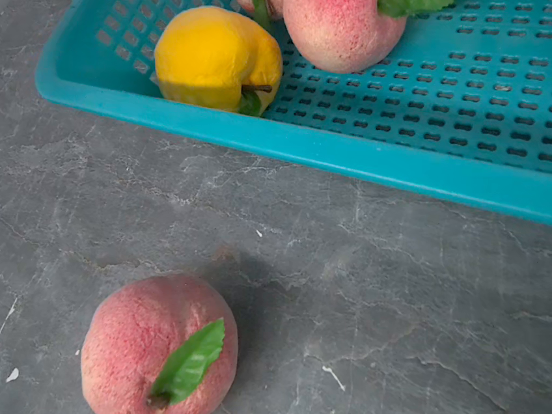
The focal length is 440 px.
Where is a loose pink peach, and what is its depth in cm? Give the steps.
Position in the image: (158, 355)
Edges: (81, 358), (238, 358)
Size in the image = 238 - 81 = 157 px
Real size ~ 7.1 cm
Depth = focal length * real size / size in the image = 440 * 7.1 / 157 = 19.9 cm
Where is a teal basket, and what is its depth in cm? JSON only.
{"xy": [444, 179], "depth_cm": 13.3}
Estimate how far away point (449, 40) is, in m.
0.28
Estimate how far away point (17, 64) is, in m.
0.48
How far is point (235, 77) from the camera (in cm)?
25.8
